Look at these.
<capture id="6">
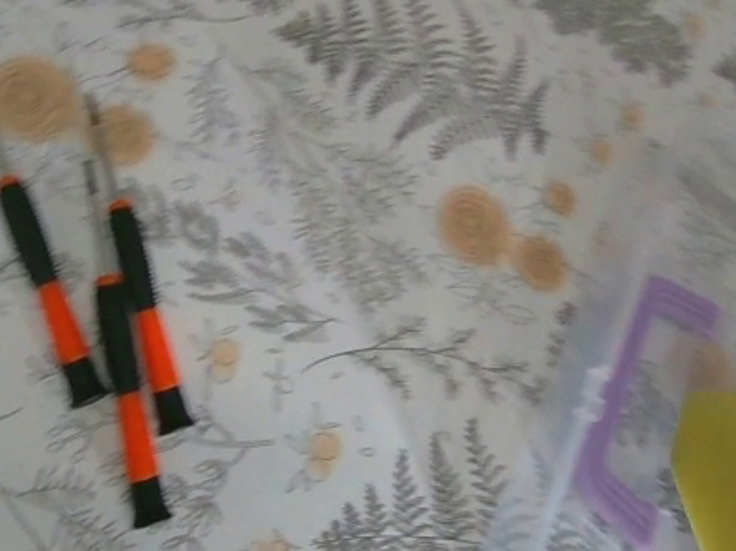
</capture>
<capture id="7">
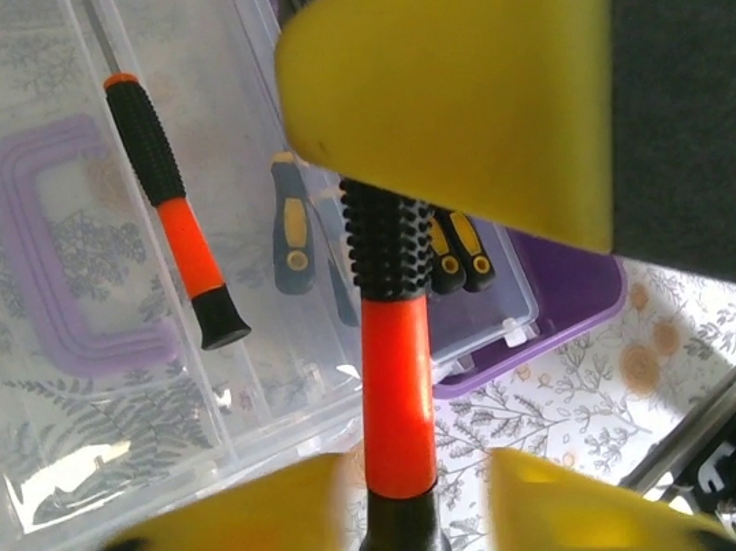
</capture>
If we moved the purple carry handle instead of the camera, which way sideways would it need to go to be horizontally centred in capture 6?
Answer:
left
